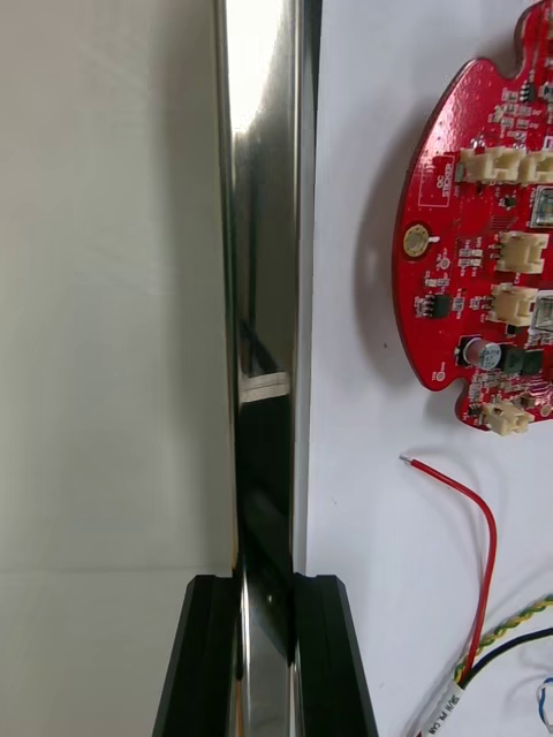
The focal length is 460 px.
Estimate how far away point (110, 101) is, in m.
0.100
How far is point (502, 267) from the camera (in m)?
0.123
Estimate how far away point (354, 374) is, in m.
0.132
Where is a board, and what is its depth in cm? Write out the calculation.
Location: (484, 241)
Opposite edges: (472, 61), (472, 426)
Size in pixels = 426 − 61 = 365 px
Real size ≈ 9.6 cm
Distance = focal length × real size / size in pixels = 460 × 9.6 / 365 = 12.1 cm
